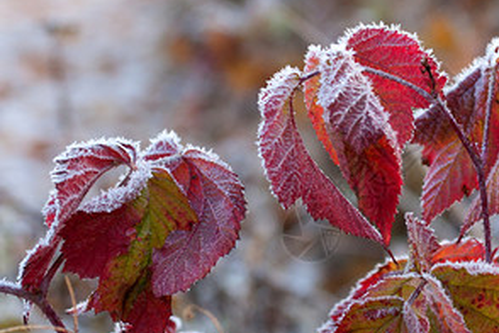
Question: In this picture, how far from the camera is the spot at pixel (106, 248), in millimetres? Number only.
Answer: 375

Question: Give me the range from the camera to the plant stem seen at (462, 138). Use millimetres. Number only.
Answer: 372

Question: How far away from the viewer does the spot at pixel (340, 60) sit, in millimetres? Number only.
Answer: 368

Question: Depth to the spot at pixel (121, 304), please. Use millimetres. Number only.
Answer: 380

